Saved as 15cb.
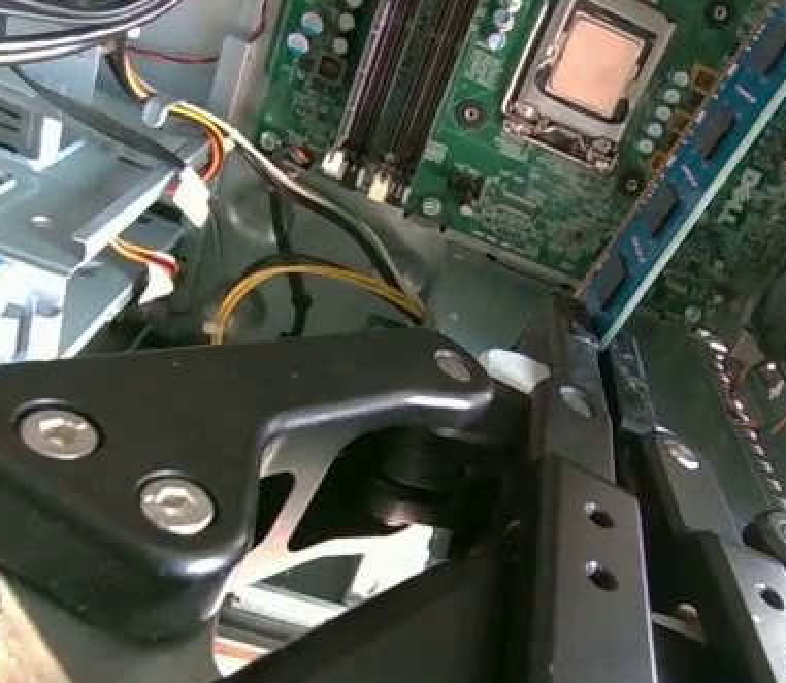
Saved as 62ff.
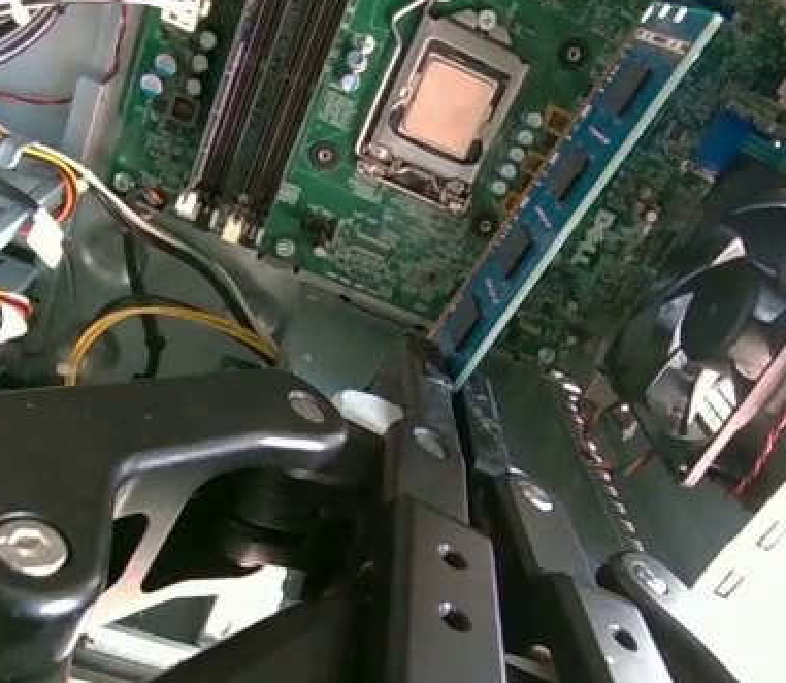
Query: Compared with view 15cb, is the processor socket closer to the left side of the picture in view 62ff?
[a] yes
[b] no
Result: a
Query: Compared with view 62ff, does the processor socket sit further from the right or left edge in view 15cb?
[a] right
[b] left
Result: b
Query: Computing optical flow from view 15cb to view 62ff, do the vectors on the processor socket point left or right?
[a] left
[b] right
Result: a
